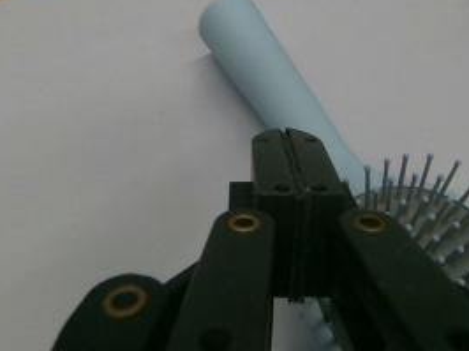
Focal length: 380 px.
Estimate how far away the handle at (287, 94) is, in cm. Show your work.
Actual span ≈ 2.5 cm
Edge pixels: (258, 115), (305, 82)
Apparent span = √((305 − 258)² + (115 − 82)²) = 57 px
Distance from the camera = focal length × actual span / apparent span = 380 × 2.5 / 57 = 16.7 cm
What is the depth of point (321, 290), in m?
0.080
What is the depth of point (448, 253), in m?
0.100
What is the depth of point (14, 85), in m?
0.195
